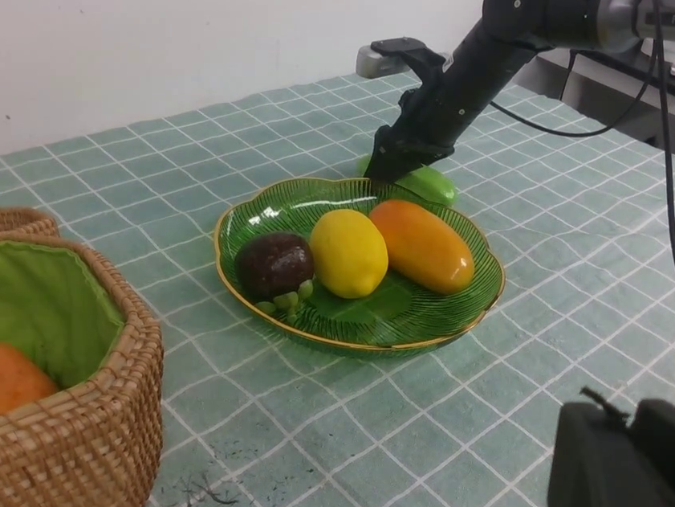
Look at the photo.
(1) depth of the spot at x=397, y=249
Give it in inches. A rough figure will do.
Solution: 24 in.
(2) Calculate the distance from the spot at x=280, y=341 to the spot at x=45, y=33. Give it in inches. A rough figure will do.
Solution: 15 in.
(3) which one is more distant the spot at x=604, y=444 or the spot at x=217, y=451
Solution: The spot at x=217, y=451.
(4) What's nearer the camera in this picture, the spot at x=294, y=83 or the spot at x=45, y=33?
Solution: The spot at x=45, y=33.
(5) Along the viewing direction, how far away is the spot at x=280, y=341? Give it in inches. A rough figure will do.
Solution: 22 in.
